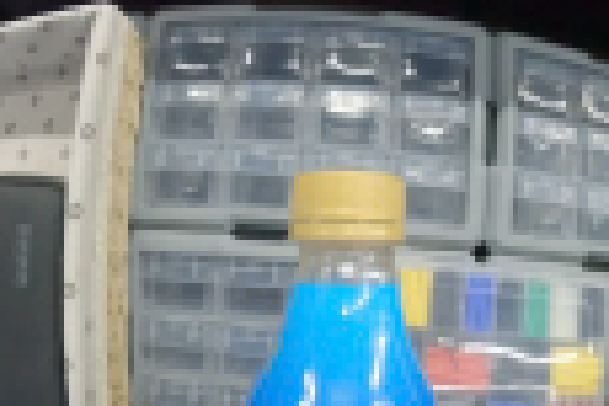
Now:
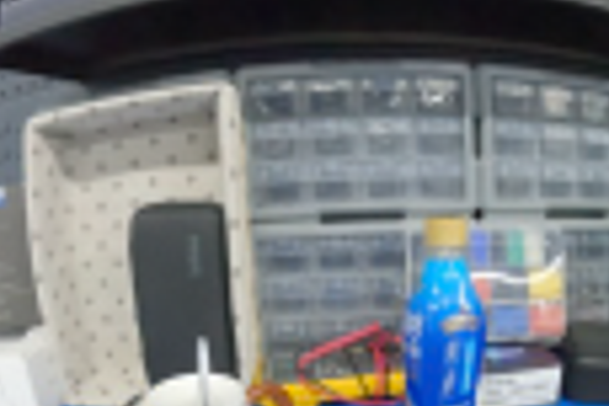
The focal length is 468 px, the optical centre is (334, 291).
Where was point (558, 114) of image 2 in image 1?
[607, 119]
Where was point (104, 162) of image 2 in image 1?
out of view
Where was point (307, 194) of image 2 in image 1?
[219, 192]
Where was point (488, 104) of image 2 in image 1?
[510, 88]
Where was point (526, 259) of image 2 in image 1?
[550, 327]
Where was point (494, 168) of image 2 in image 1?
[512, 183]
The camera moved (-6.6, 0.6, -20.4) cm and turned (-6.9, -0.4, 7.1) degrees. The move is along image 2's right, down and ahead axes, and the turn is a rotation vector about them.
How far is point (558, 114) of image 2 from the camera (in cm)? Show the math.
Same point in image 1: (607, 119)
Lens distortion: too large to triangulate
Depth ≈ 52.0 cm
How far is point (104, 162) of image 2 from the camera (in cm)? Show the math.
Same point in image 1: out of view, so can't triangulate
Depth ≈ 50.8 cm
